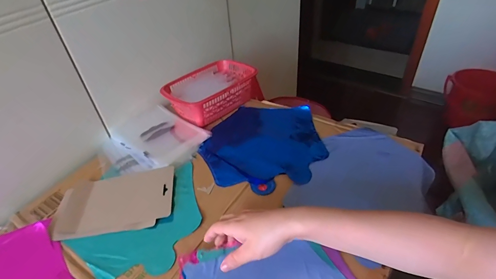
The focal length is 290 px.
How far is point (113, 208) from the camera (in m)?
0.501
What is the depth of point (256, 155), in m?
0.596
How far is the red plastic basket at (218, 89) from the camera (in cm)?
71.2
